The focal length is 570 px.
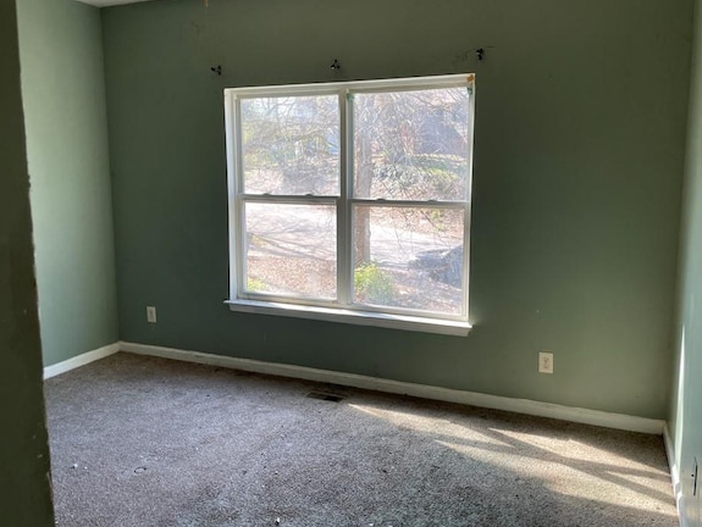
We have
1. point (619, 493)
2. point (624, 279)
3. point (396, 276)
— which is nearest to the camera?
point (619, 493)

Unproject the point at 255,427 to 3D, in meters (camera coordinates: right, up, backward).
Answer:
(-0.48, -0.83, -2.92)

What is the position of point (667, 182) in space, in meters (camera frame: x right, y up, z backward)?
(1.47, 0.38, -2.65)

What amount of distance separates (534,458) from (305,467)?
103cm

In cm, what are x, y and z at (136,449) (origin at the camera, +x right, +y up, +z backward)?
(-100, -87, -272)

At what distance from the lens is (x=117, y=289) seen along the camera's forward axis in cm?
411

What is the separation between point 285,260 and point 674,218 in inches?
85.4

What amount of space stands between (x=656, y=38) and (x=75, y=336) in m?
3.77

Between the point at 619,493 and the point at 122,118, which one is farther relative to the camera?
the point at 122,118

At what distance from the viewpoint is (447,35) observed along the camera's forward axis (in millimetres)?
2953

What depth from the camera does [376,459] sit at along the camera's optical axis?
2600 millimetres

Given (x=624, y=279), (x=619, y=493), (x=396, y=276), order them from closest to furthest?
(x=619, y=493)
(x=624, y=279)
(x=396, y=276)

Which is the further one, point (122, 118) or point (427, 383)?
point (122, 118)

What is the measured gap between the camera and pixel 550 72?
278cm

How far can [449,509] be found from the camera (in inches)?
87.5

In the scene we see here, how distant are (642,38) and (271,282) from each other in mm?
2446

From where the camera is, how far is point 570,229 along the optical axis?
285 cm

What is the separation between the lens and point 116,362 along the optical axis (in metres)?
3.91

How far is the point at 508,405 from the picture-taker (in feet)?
10.2

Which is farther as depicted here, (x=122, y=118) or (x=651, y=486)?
(x=122, y=118)

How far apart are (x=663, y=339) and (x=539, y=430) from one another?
0.74 m

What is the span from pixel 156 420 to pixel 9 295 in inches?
104

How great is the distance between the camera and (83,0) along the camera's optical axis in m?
3.66
